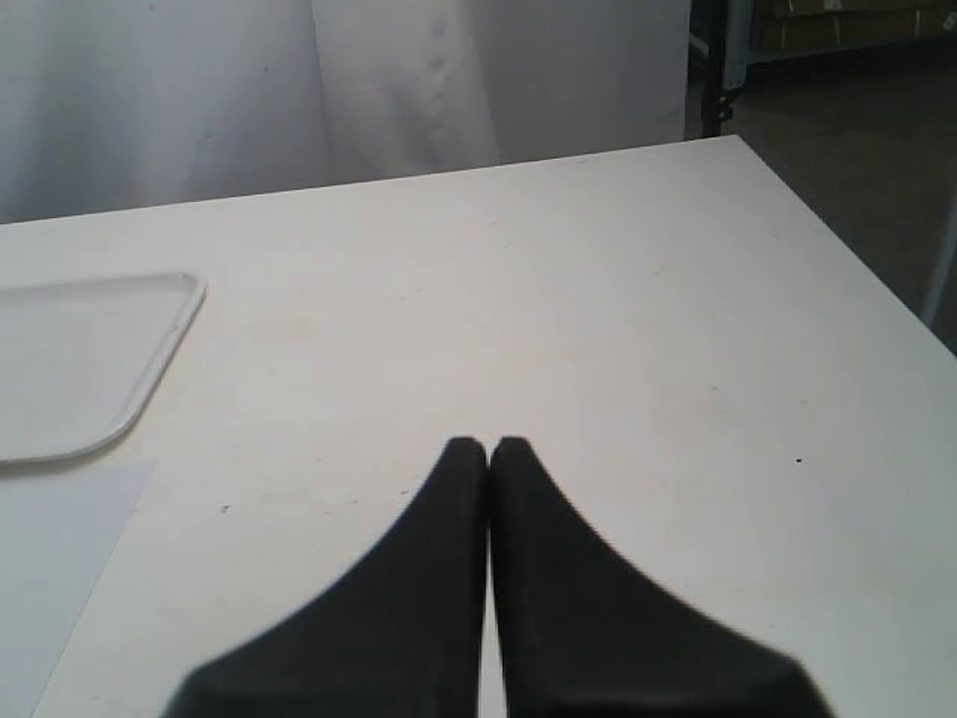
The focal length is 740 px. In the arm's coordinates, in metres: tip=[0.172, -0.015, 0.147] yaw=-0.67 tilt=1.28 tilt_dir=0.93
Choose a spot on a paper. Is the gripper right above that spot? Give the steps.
Paper: pixel (62, 519)
Where the gripper would land: below the picture
Error right in the picture ≈ -0.220 m
Error up in the picture ≈ 0.159 m
Picture right, in the arm's axes = (cos(yaw), sin(yaw)) = (cos(-0.67), sin(-0.67)) = (0.784, -0.621)
Picture up, in the arm's axes = (-sin(yaw), cos(yaw)) = (0.621, 0.784)
Move = error right × picture right + error up × picture up = -0.220 × (0.784, -0.621) + 0.159 × (0.621, 0.784) = (-0.074, 0.261) m
New position = tip + move = (0.172, -0.015) + (-0.074, 0.261) = (0.098, 0.246) m
Length of the move = √((-0.074)² + 0.261²) = 0.271 m
Lined up (within 0.02 m)? 0.271 ≥ 0.02, so no
